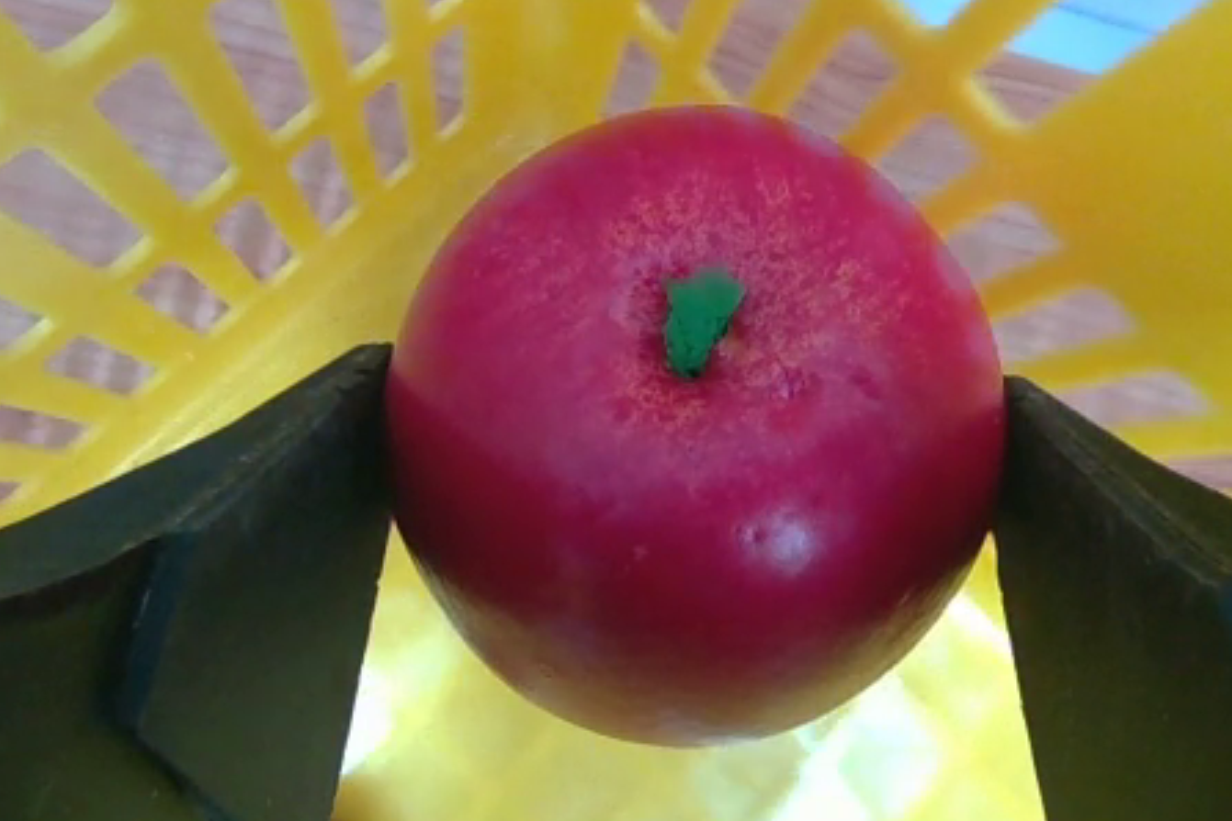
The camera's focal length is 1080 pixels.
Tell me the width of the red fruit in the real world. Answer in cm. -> 7.0 cm
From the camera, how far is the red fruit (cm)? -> 10.5 cm
